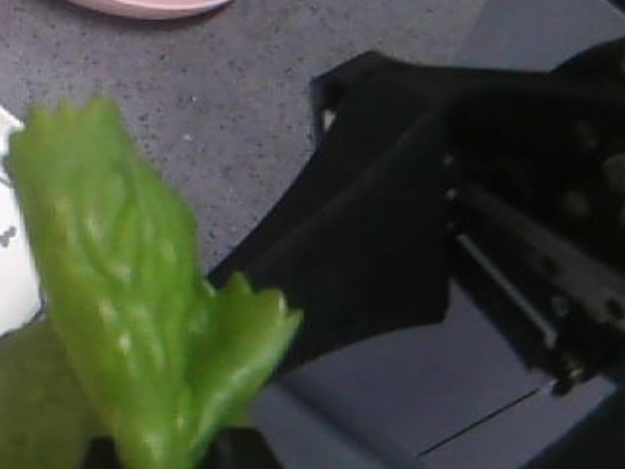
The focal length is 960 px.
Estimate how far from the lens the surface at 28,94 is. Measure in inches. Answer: Close to 16.5 in.
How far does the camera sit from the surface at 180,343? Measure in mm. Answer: 111 mm or so.
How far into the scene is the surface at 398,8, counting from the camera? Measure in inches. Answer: It's 23.9 in away.
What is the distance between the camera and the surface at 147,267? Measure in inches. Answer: I'd say 4.3 in.
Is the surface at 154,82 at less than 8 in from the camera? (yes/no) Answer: No.
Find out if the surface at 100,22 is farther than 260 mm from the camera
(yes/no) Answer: Yes.
